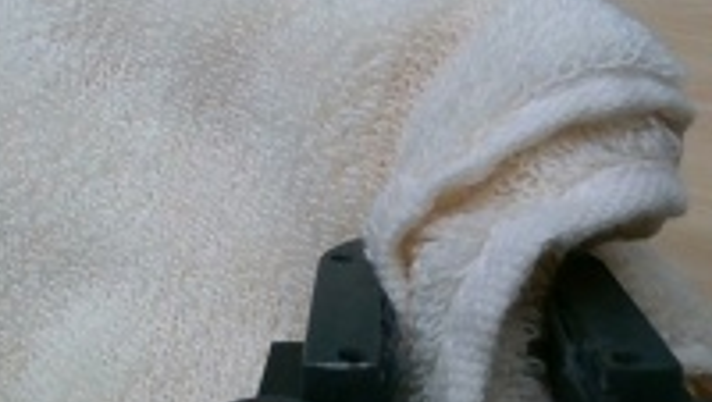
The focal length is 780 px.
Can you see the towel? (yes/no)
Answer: yes
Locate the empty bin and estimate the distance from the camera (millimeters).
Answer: I can't spot any empty bin.
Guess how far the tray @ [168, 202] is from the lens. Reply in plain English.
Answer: This photo doesn't show any tray.
